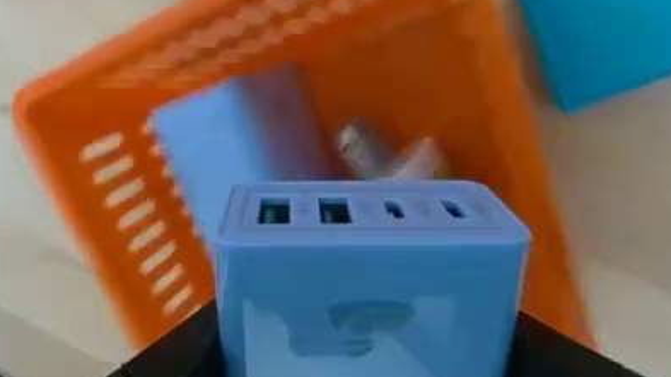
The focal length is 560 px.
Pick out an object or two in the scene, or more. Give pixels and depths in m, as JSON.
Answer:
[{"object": "pale blue charger block", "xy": [359, 335], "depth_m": 0.079}]

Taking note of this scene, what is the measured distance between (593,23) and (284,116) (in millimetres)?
79

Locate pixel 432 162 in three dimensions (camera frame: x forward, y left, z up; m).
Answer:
(0.161, -0.028, 0.007)

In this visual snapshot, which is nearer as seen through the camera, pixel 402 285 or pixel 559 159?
pixel 402 285

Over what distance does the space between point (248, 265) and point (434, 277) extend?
0.085 feet

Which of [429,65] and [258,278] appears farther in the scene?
[429,65]

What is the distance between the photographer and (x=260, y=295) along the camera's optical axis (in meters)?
0.077

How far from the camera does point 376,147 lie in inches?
6.55

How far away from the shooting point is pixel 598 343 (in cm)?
17.6

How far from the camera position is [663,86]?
14.9 centimetres

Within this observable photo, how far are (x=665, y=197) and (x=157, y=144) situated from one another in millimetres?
145

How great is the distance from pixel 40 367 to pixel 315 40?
8.18 inches

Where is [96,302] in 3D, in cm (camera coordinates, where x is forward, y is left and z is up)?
(22.8, 10.2, -4.9)

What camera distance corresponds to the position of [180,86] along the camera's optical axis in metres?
0.160

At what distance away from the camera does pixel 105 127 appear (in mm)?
151

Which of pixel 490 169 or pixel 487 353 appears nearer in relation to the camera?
pixel 487 353

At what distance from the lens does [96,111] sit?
0.149 m

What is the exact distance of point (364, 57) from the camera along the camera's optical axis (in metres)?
0.164
